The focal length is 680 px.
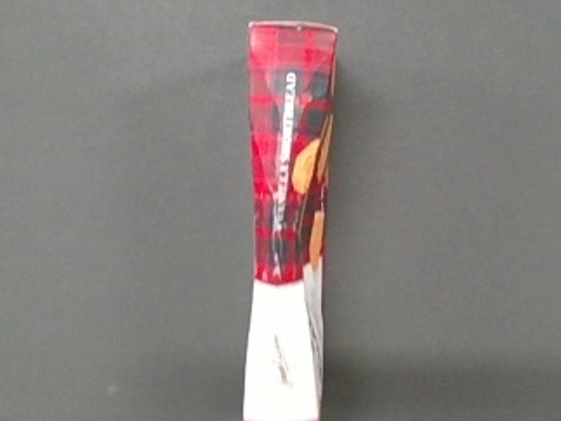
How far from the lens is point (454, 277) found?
0.434 meters

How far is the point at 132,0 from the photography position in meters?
0.425

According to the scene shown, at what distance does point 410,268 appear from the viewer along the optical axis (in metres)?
0.434

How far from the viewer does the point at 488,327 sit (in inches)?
17.15

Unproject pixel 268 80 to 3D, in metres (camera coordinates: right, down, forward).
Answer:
(-0.005, -0.059, 0.324)

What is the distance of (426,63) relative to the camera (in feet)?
1.389

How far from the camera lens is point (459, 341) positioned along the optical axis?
1.434 feet

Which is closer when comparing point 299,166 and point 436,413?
point 299,166

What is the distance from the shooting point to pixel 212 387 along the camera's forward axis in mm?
444

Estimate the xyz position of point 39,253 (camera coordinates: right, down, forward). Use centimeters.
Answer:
(-15.6, 2.8, 43.9)

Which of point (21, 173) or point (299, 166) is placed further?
point (21, 173)

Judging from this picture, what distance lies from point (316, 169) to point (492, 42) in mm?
154

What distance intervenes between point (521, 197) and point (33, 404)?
0.351 metres

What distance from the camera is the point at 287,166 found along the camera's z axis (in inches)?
12.79

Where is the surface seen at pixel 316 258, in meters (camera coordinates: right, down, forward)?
(0.022, 0.030, 0.409)

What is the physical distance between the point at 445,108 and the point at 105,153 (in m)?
0.214

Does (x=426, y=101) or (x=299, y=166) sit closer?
(x=299, y=166)

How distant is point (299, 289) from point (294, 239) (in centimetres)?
2.5

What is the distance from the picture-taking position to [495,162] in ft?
1.401

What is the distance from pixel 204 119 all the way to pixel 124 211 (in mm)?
77

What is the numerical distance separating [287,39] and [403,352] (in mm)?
222
